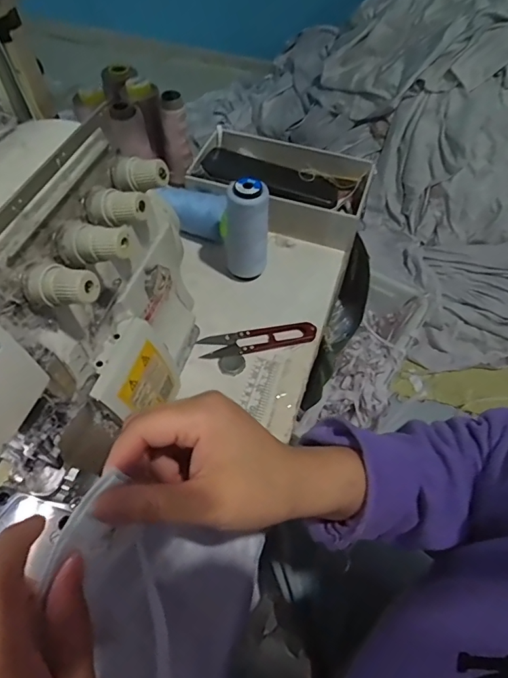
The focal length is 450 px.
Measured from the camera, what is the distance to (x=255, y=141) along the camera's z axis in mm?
579

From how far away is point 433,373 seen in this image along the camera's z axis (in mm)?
1375

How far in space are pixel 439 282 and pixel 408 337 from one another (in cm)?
49.2

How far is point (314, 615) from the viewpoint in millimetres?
558

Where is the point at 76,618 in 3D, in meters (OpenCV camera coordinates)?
(-0.083, 0.130, 0.210)

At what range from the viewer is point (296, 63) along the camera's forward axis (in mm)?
1771

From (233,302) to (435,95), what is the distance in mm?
1253

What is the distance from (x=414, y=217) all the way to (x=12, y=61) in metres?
1.232

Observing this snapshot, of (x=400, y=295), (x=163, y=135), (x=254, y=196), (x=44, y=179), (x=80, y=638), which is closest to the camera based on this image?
(x=80, y=638)

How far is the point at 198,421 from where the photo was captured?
24.6cm

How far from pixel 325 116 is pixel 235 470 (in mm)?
1680

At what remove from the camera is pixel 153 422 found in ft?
0.802

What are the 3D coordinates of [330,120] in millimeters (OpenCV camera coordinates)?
(276, -786, 1631)

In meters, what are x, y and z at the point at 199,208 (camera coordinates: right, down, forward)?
(-0.061, -0.147, 0.511)

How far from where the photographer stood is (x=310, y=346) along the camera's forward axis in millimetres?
457

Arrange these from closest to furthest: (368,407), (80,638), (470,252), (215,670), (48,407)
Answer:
(80,638)
(48,407)
(215,670)
(368,407)
(470,252)

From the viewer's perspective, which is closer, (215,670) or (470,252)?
(215,670)

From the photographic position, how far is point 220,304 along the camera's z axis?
0.485m

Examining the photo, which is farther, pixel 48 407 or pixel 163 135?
pixel 163 135

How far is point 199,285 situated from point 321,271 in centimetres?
14.4

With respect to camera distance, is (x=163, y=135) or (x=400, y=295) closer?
(x=163, y=135)

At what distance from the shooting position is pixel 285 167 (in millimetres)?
578

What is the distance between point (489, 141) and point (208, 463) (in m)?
1.439
